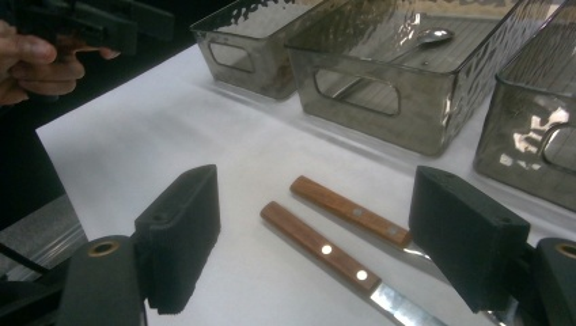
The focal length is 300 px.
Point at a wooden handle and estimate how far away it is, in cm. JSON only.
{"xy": [334, 203], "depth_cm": 21.5}
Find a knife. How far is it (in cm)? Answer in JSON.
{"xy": [401, 309], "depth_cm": 16.5}
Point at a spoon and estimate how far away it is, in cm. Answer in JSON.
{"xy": [432, 37], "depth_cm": 35.3}
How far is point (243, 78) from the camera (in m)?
0.37
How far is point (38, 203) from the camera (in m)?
1.20
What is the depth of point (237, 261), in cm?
21.2
